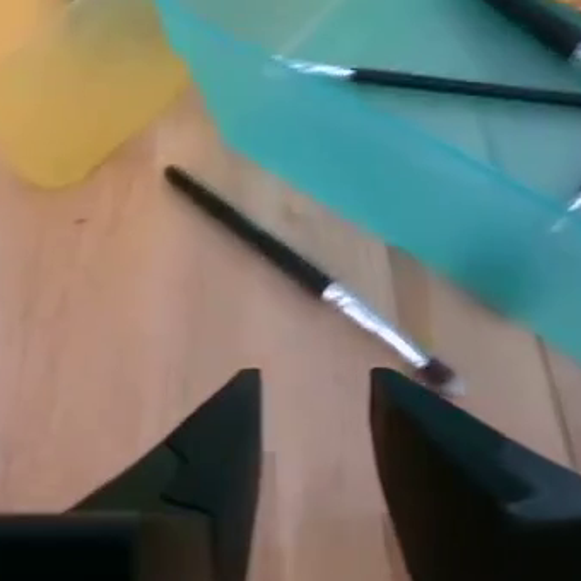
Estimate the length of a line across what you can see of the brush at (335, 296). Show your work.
Real size ≈ 13.3 cm
Opposite edges: (170, 167), (452, 387)
Apparent size = √((452 − 170)² + (387 − 167)²) = 358 px
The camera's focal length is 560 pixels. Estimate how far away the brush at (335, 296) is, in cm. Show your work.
Depth = focal length × real size ÷ apparent size = 560 × 13.3 ÷ 358 = 20.8 cm
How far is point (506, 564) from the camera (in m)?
0.060
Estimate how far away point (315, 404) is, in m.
0.181
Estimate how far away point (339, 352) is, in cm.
18.7
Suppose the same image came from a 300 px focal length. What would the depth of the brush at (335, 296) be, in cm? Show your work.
Depth = focal length × real size ÷ apparent size = 300 × 13.3 ÷ 358 = 11.1 cm
